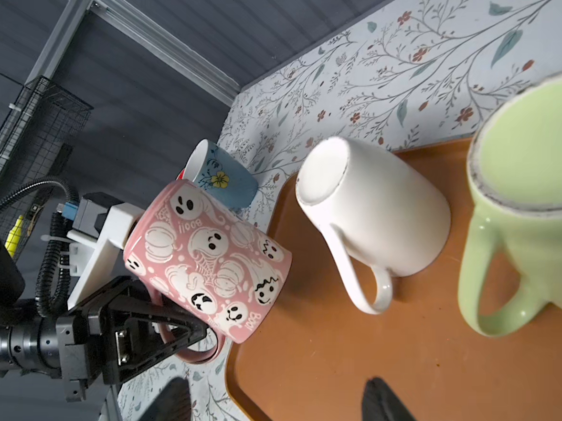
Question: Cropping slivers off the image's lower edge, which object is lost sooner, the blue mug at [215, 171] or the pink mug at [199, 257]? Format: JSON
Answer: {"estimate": "the pink mug"}

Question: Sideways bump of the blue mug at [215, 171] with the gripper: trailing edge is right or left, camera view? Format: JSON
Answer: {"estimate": "right"}

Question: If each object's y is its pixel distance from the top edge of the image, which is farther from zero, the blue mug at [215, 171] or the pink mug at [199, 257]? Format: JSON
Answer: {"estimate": "the pink mug"}

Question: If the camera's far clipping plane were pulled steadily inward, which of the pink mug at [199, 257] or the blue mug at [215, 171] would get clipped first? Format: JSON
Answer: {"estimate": "the blue mug"}

